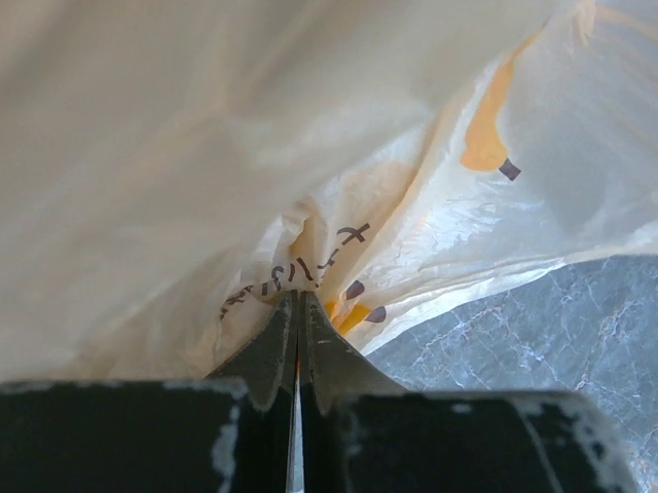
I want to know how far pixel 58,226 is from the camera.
12.7 cm, roughly.
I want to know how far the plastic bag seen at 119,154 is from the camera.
13.1 cm, roughly.
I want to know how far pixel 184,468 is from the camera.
2.9 cm, roughly.
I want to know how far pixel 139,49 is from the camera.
13.1 cm, roughly.
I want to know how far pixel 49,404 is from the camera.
3.2 cm, roughly.
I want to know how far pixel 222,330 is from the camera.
13.5 cm, roughly.
